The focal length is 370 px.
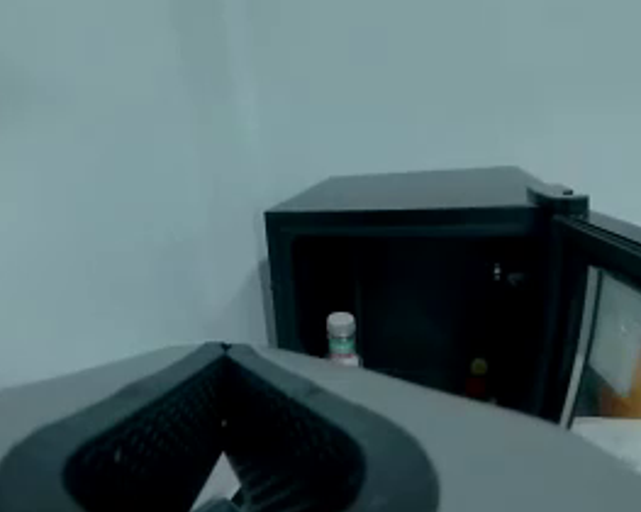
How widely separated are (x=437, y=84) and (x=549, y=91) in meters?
0.214

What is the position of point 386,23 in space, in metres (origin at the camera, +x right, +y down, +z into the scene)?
(0.153, -0.456, 0.657)

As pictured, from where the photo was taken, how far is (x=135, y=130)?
2.167 feet

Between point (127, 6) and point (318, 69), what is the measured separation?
44.7 cm

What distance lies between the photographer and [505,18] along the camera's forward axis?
0.595 metres

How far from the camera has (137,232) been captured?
0.693 meters

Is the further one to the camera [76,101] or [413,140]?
[413,140]

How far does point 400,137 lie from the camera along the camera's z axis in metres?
0.733

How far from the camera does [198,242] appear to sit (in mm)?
882

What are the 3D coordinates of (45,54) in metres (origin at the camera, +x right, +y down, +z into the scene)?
(-0.456, -0.327, 0.440)

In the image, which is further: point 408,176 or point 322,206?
point 408,176

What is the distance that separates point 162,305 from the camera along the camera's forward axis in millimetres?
775

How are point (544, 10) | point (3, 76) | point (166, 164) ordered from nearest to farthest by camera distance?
point (3, 76) < point (544, 10) < point (166, 164)

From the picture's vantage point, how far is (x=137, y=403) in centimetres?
7.5

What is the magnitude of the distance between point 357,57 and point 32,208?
68.4 centimetres

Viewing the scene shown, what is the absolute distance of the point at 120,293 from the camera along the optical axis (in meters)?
0.662

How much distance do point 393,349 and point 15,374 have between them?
28.84 inches

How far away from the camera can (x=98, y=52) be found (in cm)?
54.5

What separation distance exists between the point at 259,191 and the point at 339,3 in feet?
1.507

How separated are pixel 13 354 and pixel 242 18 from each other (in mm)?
834

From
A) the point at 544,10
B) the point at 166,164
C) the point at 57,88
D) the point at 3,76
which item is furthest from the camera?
the point at 166,164

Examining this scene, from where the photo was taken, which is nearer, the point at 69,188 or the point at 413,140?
the point at 69,188

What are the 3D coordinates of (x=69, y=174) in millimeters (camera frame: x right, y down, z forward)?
(-431, -128, 527)
